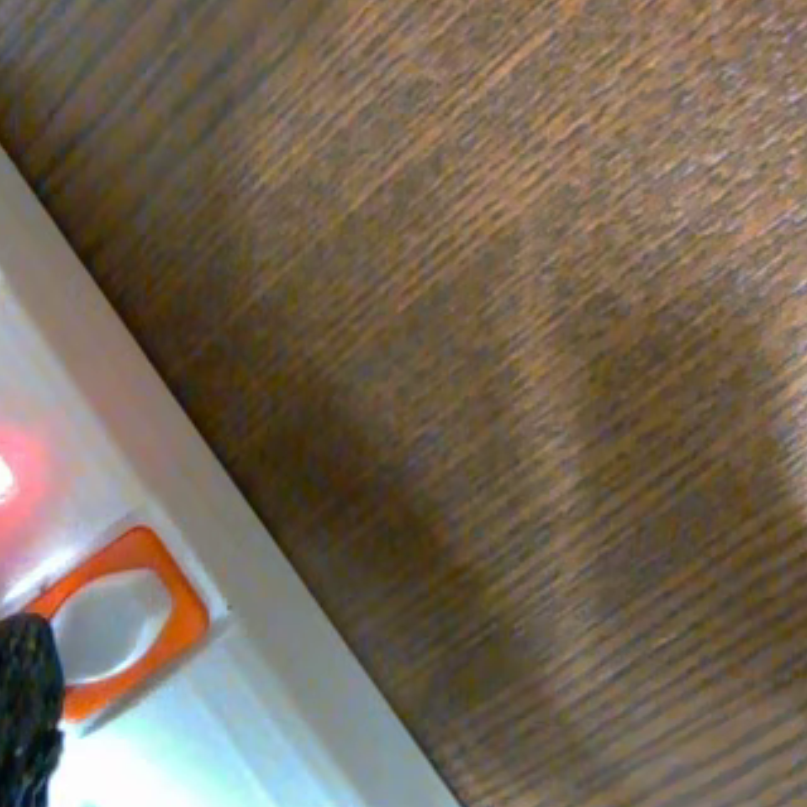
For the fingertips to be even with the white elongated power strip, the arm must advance 1.8 centimetres.
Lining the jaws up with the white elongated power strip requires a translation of 5.6 centimetres left and 2.6 centimetres up.
